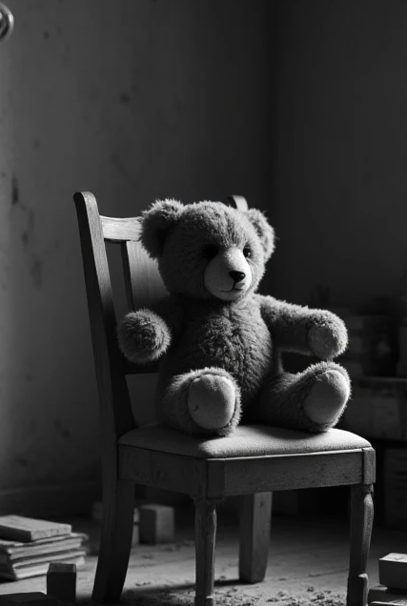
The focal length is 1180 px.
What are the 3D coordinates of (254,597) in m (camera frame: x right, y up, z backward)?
(0.12, -0.68, -2.71)

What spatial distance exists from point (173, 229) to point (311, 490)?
4.81ft

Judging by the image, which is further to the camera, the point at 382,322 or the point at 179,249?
the point at 382,322

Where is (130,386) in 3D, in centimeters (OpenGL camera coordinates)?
(-24, -28, -392)

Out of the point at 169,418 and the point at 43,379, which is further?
the point at 43,379

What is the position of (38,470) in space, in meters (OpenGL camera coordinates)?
(-0.53, -0.54, -3.78)

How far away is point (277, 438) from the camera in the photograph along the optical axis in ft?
8.15

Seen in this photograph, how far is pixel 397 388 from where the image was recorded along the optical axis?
3566 millimetres

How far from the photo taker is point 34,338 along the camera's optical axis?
12.3 feet

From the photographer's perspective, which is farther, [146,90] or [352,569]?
[146,90]

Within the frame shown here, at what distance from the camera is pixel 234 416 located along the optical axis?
2.47 meters

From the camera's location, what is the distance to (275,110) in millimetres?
4356

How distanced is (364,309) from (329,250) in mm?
363

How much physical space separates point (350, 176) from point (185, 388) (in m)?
1.84

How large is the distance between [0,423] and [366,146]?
155 cm

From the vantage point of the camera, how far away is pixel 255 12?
4.27 metres

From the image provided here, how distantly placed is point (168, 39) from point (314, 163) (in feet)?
2.23

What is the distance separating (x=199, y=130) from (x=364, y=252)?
2.33 feet

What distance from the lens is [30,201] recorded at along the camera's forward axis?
3.73 meters

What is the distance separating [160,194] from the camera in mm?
4020

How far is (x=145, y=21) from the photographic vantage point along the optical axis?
13.0ft
